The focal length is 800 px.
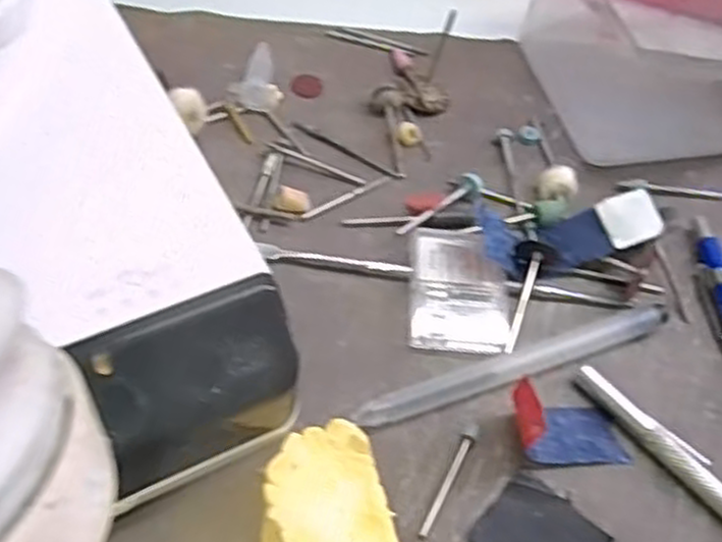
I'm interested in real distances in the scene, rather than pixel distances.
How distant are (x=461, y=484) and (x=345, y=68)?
192mm

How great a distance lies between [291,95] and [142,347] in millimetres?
179

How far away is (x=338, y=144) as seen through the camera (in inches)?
12.92

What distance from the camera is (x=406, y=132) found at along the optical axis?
13.13 inches

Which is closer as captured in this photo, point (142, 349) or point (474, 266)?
point (142, 349)

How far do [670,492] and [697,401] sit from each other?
0.128ft

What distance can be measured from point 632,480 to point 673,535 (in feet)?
0.07

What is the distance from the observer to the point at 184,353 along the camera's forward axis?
0.635ft

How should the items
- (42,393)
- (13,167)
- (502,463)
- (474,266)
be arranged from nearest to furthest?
(42,393) → (13,167) → (502,463) → (474,266)

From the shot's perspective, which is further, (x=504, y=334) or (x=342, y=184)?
(x=342, y=184)

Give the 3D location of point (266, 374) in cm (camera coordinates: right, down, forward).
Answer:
(-2.5, 2.7, 20.3)

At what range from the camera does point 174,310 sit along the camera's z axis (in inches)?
7.62

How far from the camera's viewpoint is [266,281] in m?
0.20

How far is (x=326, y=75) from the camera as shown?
35.1 cm

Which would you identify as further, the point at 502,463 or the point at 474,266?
the point at 474,266

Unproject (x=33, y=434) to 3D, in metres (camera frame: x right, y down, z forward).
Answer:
(-0.037, 0.018, 0.087)

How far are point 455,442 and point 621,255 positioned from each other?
0.10 metres

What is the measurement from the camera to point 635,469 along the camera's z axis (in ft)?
0.88

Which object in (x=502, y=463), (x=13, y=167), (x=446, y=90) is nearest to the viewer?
(x=13, y=167)

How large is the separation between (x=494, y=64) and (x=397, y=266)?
0.431 feet

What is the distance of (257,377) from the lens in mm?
202

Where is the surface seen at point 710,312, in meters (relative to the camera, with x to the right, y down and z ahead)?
(0.132, 0.016, 0.313)

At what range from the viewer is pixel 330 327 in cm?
27.8
